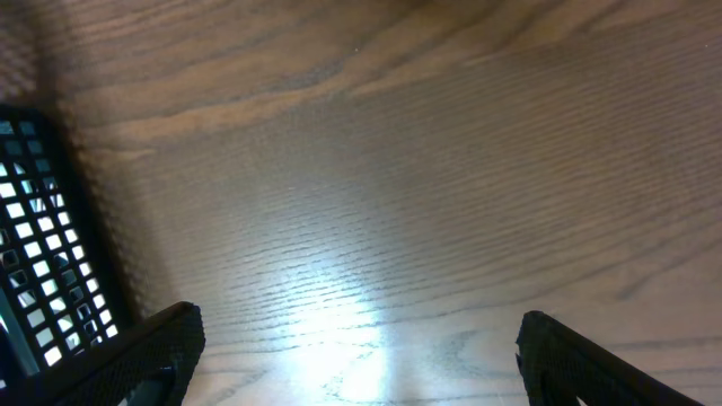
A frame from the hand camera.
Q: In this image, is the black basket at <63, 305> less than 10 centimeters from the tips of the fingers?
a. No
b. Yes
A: a.
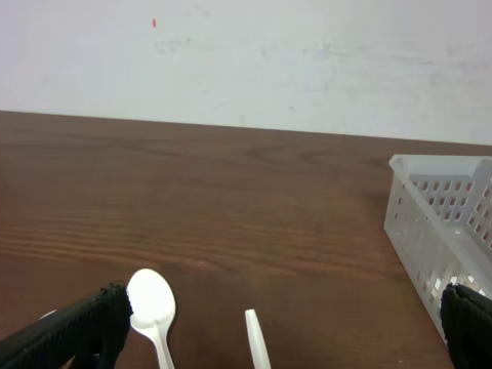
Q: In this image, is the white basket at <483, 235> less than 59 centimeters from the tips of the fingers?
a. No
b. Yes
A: b.
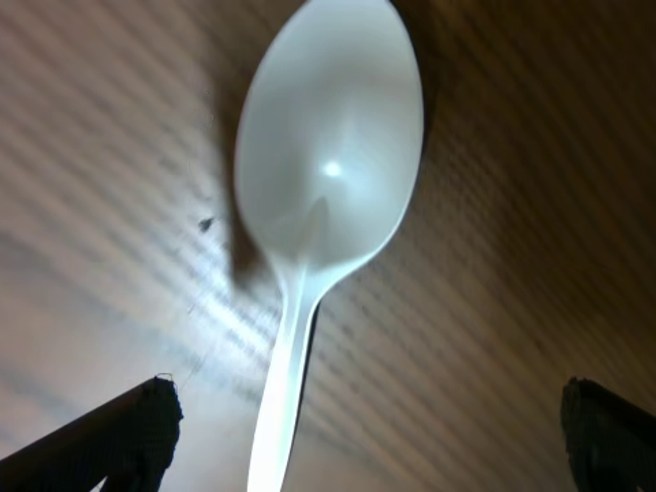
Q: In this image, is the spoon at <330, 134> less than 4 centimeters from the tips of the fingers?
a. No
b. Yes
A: a.
